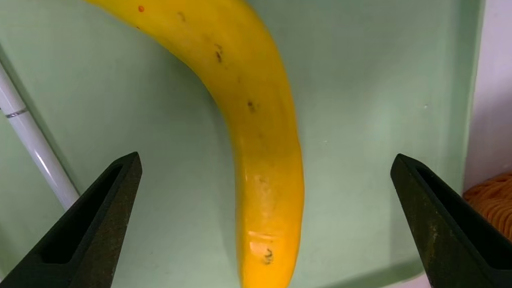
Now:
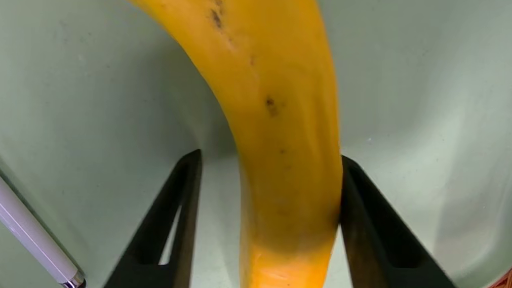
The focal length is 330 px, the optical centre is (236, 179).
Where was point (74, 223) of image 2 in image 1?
hidden
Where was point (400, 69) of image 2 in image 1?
[340, 91]
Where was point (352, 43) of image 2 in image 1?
[305, 74]
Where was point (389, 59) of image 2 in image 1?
[332, 84]
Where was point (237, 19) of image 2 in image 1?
[229, 57]
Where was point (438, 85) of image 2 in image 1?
[369, 102]
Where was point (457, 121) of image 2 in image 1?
[387, 128]
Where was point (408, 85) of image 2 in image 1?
[348, 102]
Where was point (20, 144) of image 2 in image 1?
[80, 145]
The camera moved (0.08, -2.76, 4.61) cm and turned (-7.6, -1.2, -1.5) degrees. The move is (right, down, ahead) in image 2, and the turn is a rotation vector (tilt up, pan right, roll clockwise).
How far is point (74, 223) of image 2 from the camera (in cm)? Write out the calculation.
Same point in image 1: hidden, so can't triangulate
Estimated depth ≈ 12.8 cm
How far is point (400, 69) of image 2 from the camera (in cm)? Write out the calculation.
Same point in image 1: (340, 91)
Lens distortion: small
Corrected for the turn = (340, 91) rotated by (7.6, 1.2, 1.5) degrees = (356, 44)
Parallax in x = 356 - 400 = -44 px
Pixels from centre = 356 - 236 = 120 px
Depth = (focal length * move right - pixels from centre * move ahead) / parallax = (330 * 0.08 - 120 * 4.61) / (-44) = (26.4 - 553.2) / (-44) = -526.8 / (-44) = 12.0 cm
